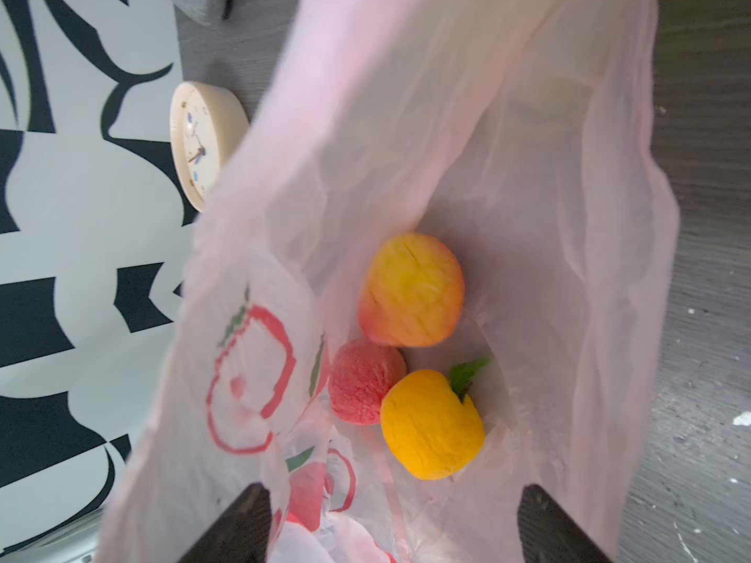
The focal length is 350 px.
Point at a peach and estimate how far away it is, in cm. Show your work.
Location: (412, 288)
Endpoints: (402, 347), (426, 235)
Span in pixels = sqrt((426 - 402)^2 + (347 - 235)^2) = 115 px
Real span: about 6.4 cm
Distance from the camera = focal length * real span / span in pixels = 350 * 6.4 / 115 = 19.5 cm
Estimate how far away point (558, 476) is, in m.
0.215
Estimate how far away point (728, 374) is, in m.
0.154
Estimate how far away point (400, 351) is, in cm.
26.8
